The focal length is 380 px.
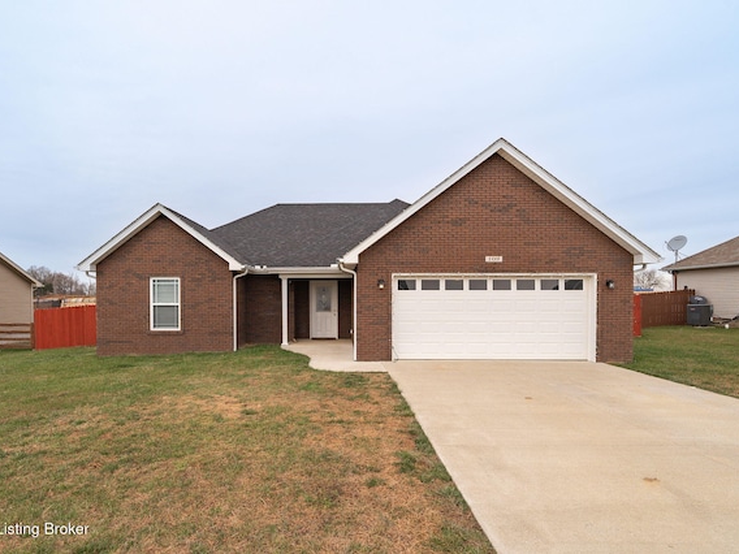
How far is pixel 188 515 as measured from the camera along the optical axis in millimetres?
3212

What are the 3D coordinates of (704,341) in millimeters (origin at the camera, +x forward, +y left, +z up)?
(14768, -12718, -2443)

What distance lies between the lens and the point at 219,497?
138 inches

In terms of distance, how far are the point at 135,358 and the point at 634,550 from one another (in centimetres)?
1217

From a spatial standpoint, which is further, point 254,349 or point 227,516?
point 254,349

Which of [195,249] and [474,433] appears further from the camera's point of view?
[195,249]

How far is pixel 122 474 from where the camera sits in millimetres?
3960

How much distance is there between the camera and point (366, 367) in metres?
9.43

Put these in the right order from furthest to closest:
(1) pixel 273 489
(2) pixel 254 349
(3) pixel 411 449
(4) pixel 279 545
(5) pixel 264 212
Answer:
(5) pixel 264 212
(2) pixel 254 349
(3) pixel 411 449
(1) pixel 273 489
(4) pixel 279 545

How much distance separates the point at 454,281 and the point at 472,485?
23.4 feet

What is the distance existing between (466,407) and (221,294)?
854 cm

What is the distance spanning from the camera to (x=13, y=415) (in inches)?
232

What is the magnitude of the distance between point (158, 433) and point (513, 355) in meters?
8.64

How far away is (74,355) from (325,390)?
982 cm

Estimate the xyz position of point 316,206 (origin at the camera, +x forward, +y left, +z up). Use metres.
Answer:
(18.39, 2.57, 3.46)

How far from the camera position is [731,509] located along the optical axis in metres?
3.44

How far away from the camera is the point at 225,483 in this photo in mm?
3757

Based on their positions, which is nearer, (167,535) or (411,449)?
(167,535)

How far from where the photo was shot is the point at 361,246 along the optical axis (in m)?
10.0

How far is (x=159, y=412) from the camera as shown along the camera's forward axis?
5964 mm

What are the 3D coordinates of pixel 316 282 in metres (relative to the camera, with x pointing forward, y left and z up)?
(14.35, 2.01, -0.22)

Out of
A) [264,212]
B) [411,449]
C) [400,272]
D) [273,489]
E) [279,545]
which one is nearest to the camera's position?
[279,545]

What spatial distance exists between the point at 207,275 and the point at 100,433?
23.7 feet
